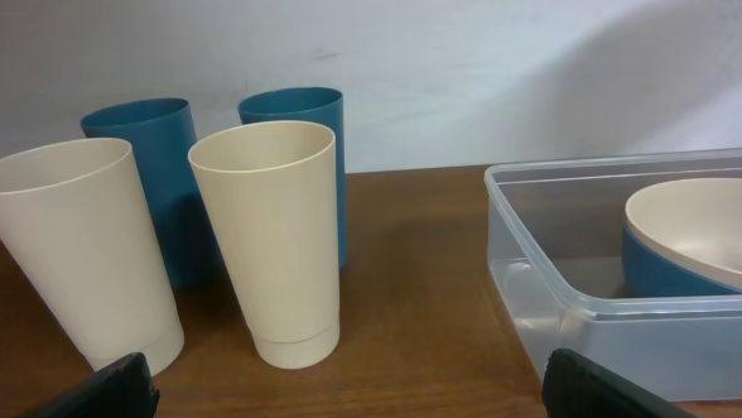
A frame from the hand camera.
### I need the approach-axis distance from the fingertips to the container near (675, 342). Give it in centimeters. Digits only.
10.4

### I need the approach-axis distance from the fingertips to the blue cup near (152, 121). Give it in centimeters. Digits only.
25.7

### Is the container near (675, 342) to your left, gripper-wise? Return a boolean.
false

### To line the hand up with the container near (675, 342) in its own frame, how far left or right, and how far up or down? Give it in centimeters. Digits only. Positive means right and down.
[17.9, 8.4]

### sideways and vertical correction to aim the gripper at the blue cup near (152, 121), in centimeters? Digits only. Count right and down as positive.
[-16.0, -0.6]

